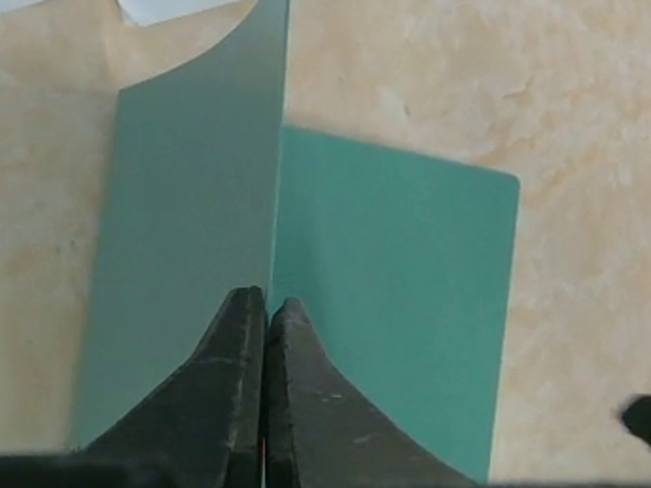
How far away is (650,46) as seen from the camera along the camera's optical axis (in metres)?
0.546

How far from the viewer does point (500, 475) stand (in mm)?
492

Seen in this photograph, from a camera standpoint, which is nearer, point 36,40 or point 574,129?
point 36,40

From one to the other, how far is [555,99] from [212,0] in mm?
230

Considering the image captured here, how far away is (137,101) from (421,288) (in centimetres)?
19.0

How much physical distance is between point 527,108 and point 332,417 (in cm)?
42.8

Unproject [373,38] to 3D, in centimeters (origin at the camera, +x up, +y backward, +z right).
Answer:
(10.8, -42.9, 2.5)

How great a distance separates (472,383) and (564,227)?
0.375 feet

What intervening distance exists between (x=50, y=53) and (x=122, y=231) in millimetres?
83

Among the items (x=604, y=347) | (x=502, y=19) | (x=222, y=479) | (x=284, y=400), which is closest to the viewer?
(x=222, y=479)

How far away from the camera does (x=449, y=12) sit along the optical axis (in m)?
0.455

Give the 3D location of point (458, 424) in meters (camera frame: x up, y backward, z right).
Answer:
(-0.101, -0.472, 0.074)

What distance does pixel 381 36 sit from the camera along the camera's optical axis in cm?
43.2

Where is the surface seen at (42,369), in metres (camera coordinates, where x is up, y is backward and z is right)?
(-0.054, -0.347, -0.123)

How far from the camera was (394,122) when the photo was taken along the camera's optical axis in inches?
17.29

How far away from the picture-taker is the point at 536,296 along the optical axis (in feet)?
1.642

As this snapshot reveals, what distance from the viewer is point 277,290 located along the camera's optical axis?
402 millimetres

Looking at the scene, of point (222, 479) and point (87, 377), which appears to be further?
point (87, 377)

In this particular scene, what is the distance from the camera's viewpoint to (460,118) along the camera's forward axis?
1.522ft

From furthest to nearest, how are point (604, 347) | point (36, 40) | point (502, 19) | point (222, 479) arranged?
point (604, 347), point (502, 19), point (36, 40), point (222, 479)

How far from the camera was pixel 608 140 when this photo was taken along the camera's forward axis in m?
0.528

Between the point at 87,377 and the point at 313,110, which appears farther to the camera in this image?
the point at 313,110

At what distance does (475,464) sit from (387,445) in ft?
1.372
